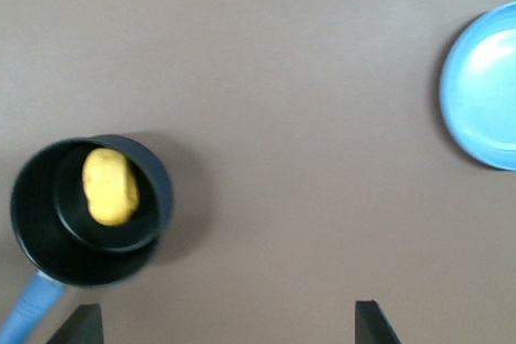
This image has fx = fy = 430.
the yellow potato lateral displacement from the gripper axis (cm; count right as positive)	-15.4
approach-axis distance from the fingertips to the yellow potato (cm)	33.0
